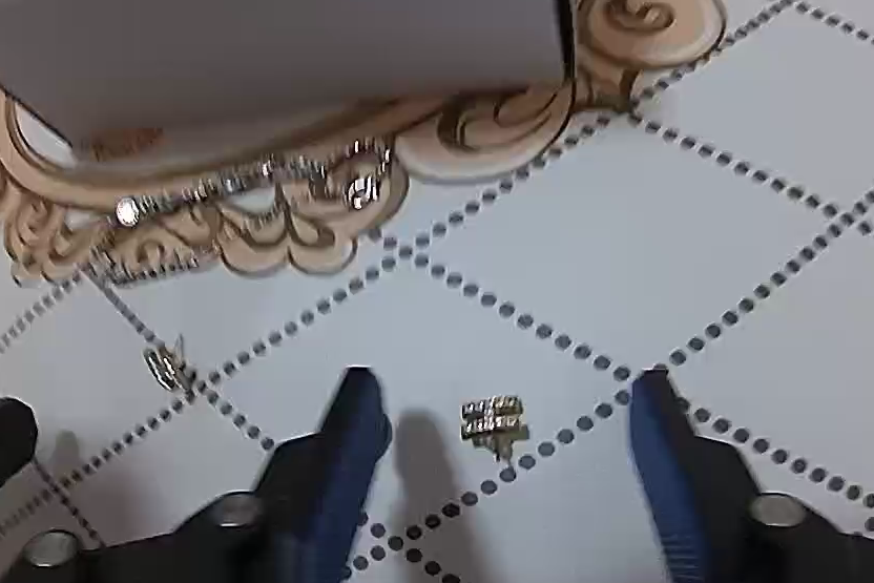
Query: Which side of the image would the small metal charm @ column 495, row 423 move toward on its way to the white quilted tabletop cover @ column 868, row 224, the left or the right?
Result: Right
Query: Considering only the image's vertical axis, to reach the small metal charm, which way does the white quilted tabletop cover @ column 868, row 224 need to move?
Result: Down
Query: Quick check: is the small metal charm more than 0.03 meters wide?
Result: No
